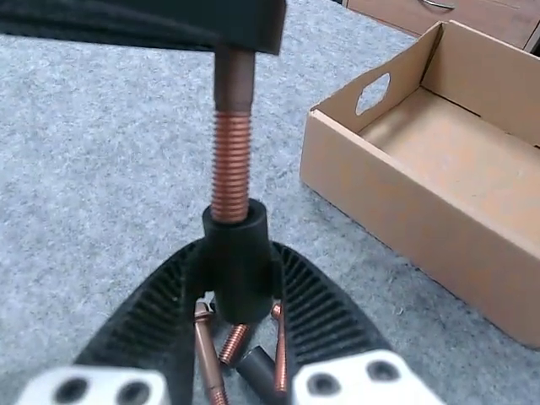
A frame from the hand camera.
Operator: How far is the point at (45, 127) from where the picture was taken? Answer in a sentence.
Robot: In this image, the depth of the point at (45, 127) is roughly 32.0 cm.
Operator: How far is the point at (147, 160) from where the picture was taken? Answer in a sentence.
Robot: In this image, the depth of the point at (147, 160) is roughly 30.1 cm.
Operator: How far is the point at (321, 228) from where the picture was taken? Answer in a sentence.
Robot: In this image, the depth of the point at (321, 228) is roughly 26.7 cm.
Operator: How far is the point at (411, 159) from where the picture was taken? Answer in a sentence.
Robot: In this image, the depth of the point at (411, 159) is roughly 31.1 cm.
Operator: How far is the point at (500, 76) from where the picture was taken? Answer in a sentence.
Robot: In this image, the depth of the point at (500, 76) is roughly 31.1 cm.
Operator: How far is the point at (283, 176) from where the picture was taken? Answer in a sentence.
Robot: In this image, the depth of the point at (283, 176) is roughly 29.6 cm.
